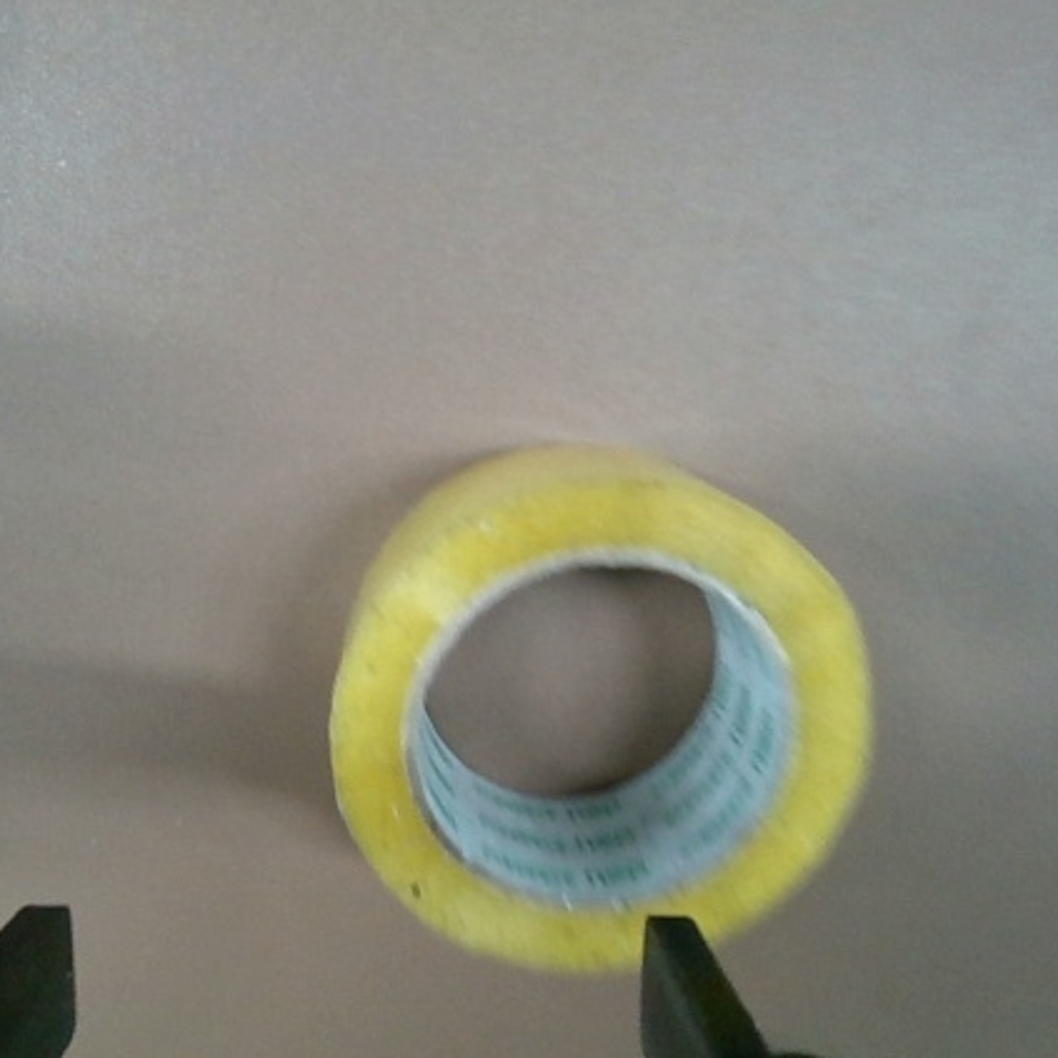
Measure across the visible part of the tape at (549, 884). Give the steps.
Actual span ≈ 11.0 cm
Edges: (348, 642), (858, 788)
Span in the image = √((858 − 348)² + (788 − 642)²) = 530 px
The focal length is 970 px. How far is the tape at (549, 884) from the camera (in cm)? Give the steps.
Depth = focal length × actual span ÷ span in the image = 970 × 11.0 ÷ 530 = 20.1 cm
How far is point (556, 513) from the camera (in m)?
0.184
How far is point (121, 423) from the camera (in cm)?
22.6
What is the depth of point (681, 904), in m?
0.210
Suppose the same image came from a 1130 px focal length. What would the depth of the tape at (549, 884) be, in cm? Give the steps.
Depth = focal length × actual span ÷ span in the image = 1130 × 11.0 ÷ 530 = 23.5 cm
